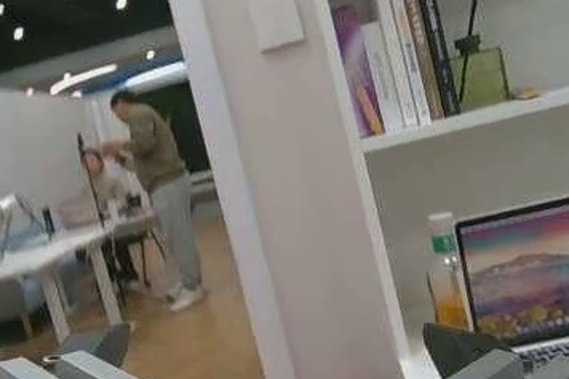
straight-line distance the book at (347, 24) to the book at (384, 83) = 107 millimeters
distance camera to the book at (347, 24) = 961 millimeters
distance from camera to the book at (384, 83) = 968 millimeters
